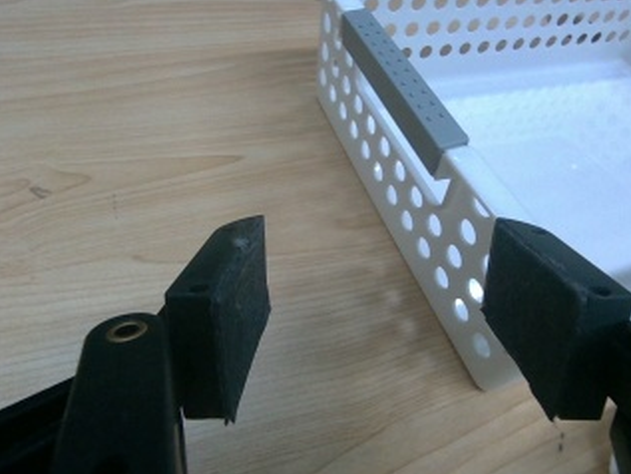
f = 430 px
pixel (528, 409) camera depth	0.163 m
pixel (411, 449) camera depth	0.151 m
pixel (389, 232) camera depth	0.207 m
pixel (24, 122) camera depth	0.227 m
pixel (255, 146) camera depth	0.233 m
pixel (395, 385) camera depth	0.164 m
